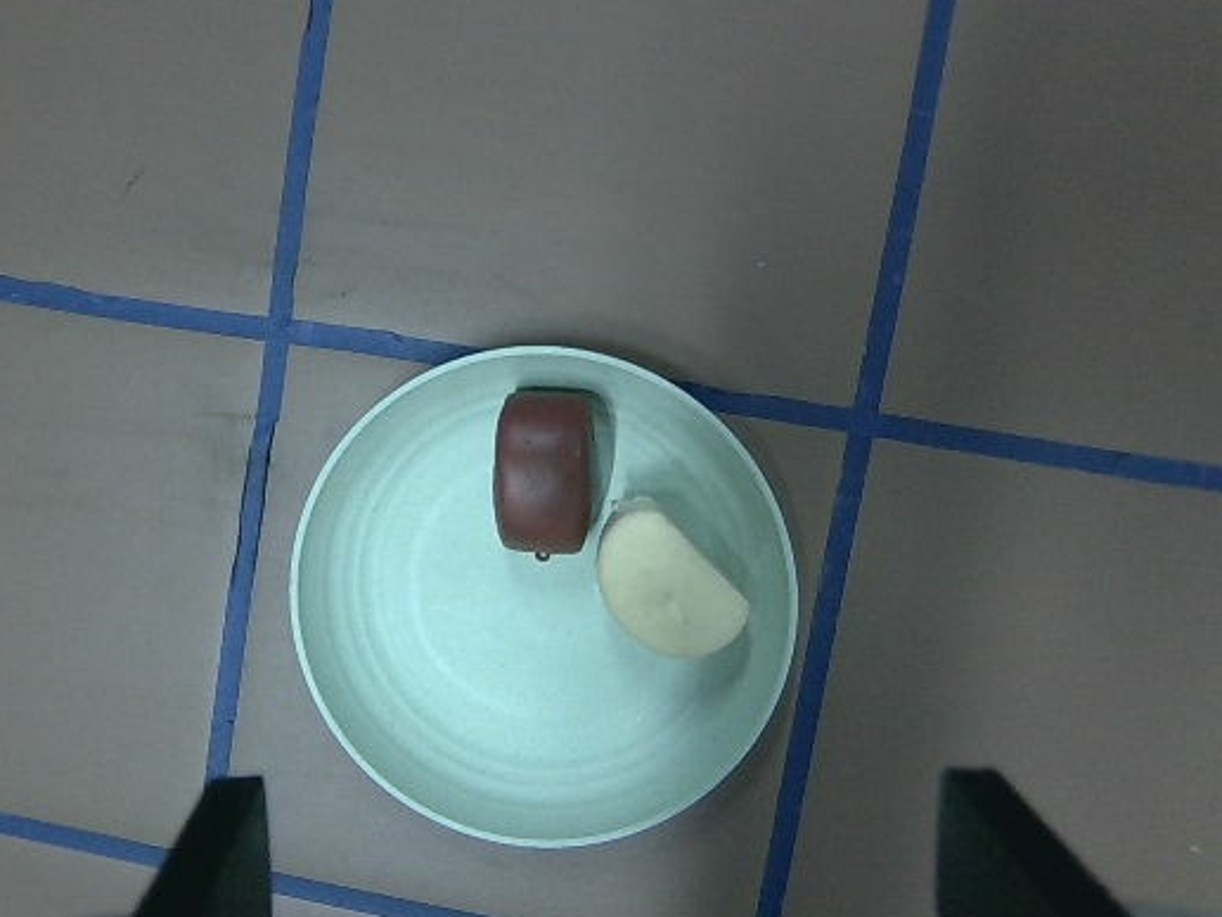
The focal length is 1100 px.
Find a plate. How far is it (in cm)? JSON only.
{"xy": [436, 664], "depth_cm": 46.1}
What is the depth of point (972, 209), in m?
0.429
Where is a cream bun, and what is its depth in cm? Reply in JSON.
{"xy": [673, 579], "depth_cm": 41.2}
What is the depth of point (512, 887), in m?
0.470
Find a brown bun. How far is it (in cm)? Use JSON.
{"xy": [548, 467], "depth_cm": 41.2}
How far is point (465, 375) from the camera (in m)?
0.433
